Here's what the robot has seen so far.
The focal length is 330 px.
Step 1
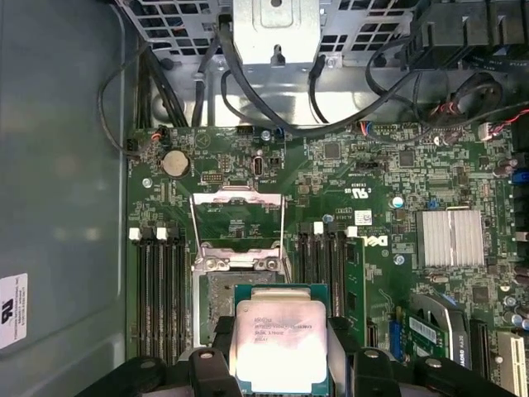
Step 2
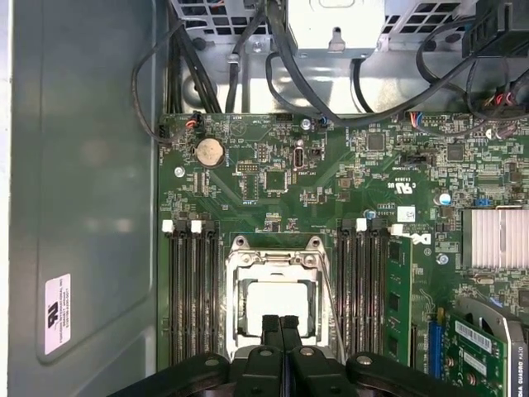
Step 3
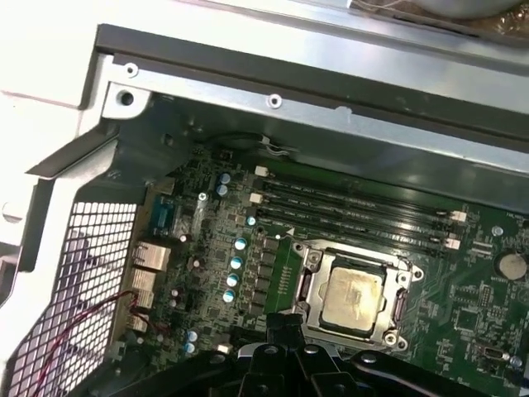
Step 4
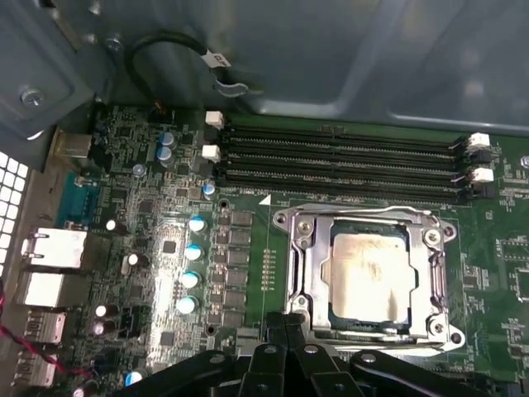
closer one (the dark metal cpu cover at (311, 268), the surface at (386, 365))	the surface at (386, 365)
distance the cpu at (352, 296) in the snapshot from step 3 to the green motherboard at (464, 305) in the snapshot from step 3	8.9 cm
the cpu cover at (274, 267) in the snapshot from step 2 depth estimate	23.7 cm
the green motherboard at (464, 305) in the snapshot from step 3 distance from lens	25.1 cm
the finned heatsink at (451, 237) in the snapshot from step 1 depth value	23.9 cm
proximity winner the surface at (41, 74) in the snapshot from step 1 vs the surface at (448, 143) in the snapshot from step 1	the surface at (41, 74) in the snapshot from step 1
